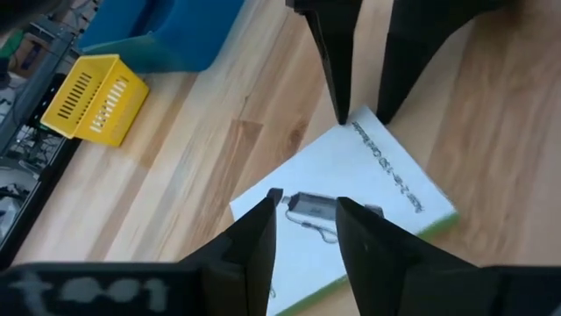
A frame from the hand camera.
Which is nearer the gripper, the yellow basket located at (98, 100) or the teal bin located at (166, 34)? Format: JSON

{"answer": "teal bin"}

